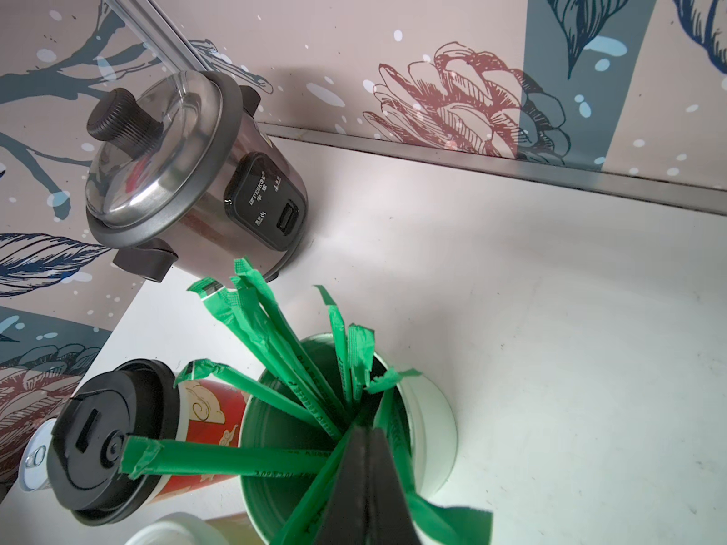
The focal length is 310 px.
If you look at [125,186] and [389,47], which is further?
[389,47]

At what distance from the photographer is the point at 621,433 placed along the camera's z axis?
23.2 centimetres

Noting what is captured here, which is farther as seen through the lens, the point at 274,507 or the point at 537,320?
the point at 537,320

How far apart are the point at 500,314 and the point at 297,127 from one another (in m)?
0.469

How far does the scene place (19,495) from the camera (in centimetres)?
46.7

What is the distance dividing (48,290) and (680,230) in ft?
2.716

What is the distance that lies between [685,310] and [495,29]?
274 millimetres

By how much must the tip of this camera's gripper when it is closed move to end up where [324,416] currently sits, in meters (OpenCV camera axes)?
(-0.026, 0.035, 0.099)

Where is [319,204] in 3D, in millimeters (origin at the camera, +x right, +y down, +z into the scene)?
(-63, -93, 445)

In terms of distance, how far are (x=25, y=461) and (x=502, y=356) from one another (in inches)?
23.29

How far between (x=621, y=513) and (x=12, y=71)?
787 mm

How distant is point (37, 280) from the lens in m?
0.488

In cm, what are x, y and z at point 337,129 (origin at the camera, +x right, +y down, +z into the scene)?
(-4.3, -22.4, 50.9)

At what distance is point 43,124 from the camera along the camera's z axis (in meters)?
0.442

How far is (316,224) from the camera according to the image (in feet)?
1.420

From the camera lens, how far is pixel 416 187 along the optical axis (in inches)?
15.35

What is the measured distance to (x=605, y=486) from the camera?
8.87 inches

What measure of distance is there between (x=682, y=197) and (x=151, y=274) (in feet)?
1.695

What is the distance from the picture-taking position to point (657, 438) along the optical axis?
22.3 centimetres

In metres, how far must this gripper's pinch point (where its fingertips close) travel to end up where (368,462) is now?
0.018

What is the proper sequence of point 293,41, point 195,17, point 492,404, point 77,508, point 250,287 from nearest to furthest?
point 250,287, point 77,508, point 492,404, point 293,41, point 195,17

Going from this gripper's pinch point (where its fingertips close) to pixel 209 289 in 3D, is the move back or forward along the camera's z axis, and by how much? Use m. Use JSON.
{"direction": "forward", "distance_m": 0.062}

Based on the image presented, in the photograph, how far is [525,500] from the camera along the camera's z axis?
0.240m

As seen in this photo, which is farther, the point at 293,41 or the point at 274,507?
the point at 293,41

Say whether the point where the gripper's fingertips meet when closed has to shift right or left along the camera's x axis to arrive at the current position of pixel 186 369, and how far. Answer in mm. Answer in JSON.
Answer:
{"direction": "left", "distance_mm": 93}

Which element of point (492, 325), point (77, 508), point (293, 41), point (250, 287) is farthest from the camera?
point (293, 41)

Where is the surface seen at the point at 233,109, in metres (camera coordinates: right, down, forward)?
(-0.122, -0.144, 0.289)
